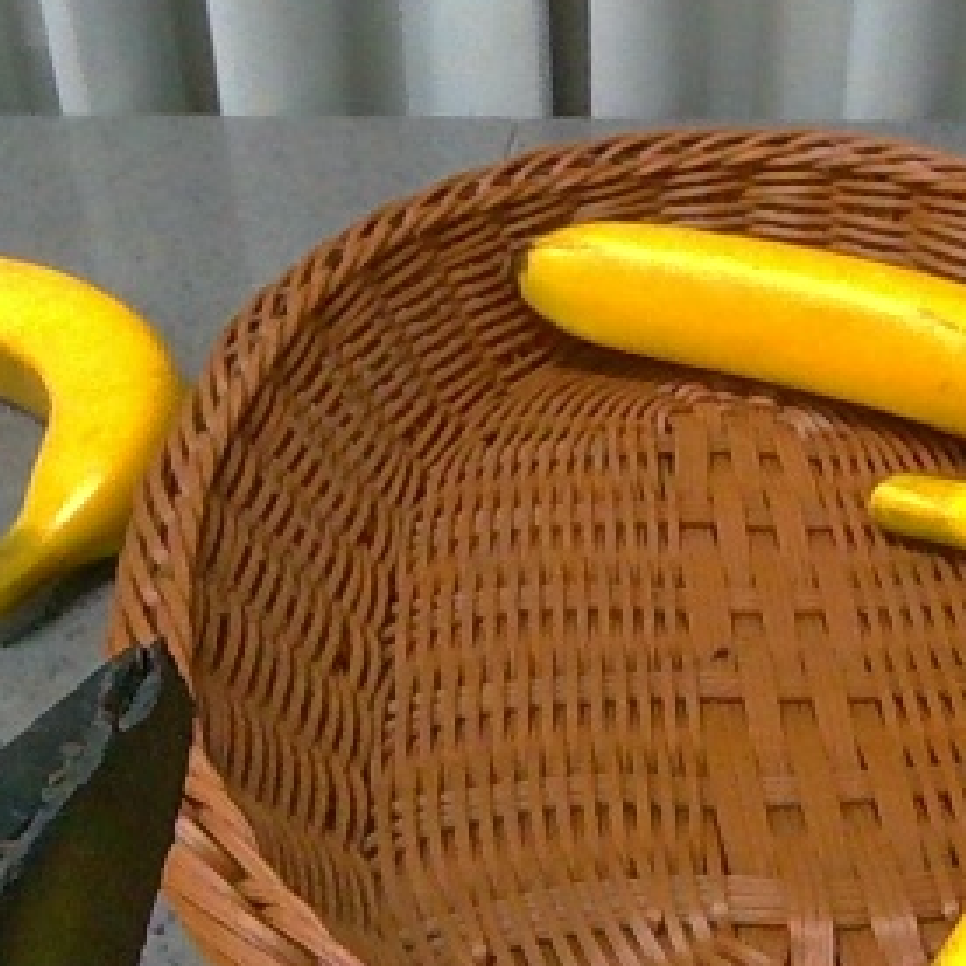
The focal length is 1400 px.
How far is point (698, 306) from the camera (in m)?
0.382
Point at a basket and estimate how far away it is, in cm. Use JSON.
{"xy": [614, 768], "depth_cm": 27.9}
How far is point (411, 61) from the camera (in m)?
0.649
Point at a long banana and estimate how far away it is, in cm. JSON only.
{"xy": [964, 358], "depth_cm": 35.2}
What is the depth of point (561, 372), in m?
0.407
